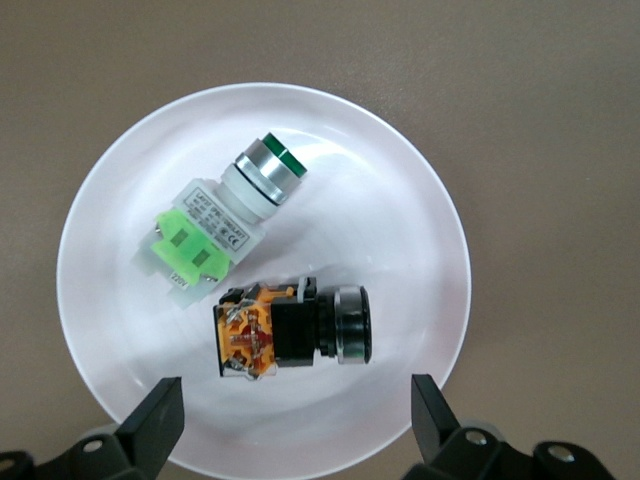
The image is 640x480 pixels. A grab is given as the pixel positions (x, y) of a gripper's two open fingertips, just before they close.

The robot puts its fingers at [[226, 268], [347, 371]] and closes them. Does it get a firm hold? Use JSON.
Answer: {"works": false, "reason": "slips"}

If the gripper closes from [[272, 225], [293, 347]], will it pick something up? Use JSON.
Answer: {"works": false, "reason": "finger_hits_object"}

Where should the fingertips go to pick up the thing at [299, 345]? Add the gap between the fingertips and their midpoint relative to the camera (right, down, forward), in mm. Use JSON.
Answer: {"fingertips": [[284, 252], [304, 372]], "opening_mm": 61, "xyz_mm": [-13, 35, 187]}

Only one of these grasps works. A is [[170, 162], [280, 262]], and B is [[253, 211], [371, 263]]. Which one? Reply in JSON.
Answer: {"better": "A", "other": "finger_hits_object"}

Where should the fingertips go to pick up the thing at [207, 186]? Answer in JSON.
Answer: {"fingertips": [[170, 172], [270, 263]]}

